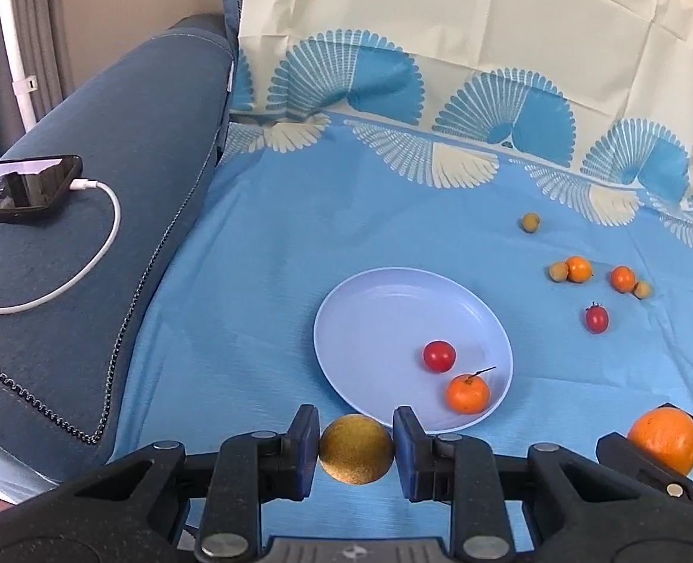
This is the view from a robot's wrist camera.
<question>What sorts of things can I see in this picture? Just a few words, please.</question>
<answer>Plate, small fruits, patterned cloth, sofa armrest, phone, cable, gripper</answer>
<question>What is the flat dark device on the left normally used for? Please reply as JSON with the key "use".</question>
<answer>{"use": "making calls, sending messages and using apps"}</answer>
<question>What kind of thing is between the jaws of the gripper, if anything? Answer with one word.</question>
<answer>Fruit</answer>
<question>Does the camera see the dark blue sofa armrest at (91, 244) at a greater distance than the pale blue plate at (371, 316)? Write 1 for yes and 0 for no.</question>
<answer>0</answer>
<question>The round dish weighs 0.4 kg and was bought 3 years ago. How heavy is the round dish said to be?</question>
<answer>0.4 kg</answer>
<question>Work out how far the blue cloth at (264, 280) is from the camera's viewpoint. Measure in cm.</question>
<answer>around 47.3 centimetres</answer>
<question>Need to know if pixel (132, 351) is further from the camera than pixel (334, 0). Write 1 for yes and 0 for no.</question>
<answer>0</answer>
